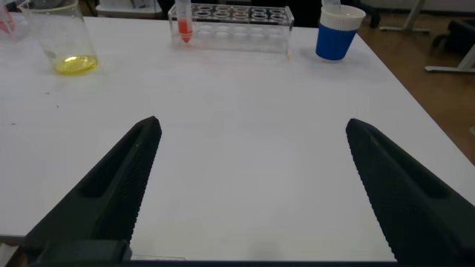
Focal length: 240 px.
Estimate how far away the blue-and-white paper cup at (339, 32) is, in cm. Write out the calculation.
Physical size: about 6.3 cm
Endpoints: (319, 30), (354, 34)
Size in pixels = sqrt((354 - 319)^2 + (34 - 30)^2) = 35 px
Depth = focal length * physical size / size in pixels = 240 * 6.3 / 35 = 43.2 cm
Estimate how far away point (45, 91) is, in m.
0.380
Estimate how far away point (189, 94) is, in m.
0.389
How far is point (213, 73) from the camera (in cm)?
44.1
